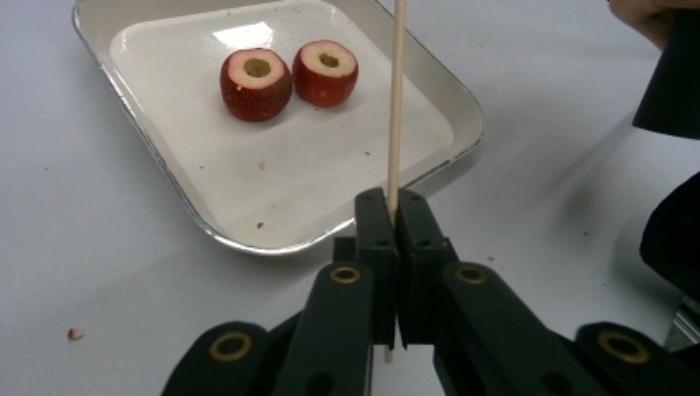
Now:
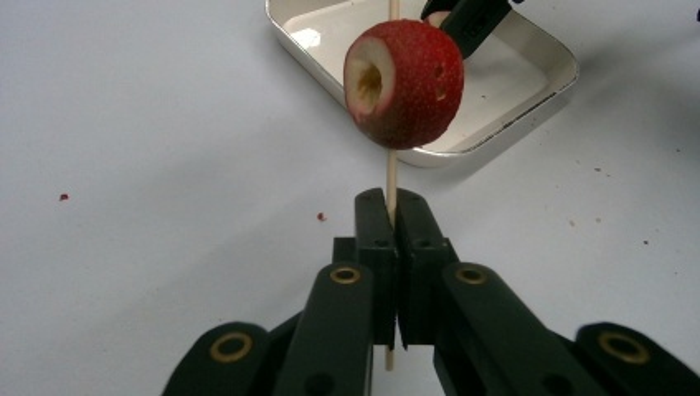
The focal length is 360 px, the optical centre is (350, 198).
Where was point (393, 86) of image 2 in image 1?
moved
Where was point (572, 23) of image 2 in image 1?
[497, 66]
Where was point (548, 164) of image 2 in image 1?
hidden
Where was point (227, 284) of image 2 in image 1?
out of view
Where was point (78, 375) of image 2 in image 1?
out of view
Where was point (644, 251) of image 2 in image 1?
hidden
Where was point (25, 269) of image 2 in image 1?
out of view
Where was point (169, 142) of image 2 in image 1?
out of view
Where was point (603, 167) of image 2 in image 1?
[498, 255]
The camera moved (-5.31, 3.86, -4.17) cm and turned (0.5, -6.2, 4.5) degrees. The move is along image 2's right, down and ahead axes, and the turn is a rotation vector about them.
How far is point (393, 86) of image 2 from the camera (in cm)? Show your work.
In image 1: it moved, so can't triangulate
Depth ≈ 7.4 cm
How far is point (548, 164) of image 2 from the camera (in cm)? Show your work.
In image 1: hidden, so can't triangulate
Depth ≈ 19.2 cm
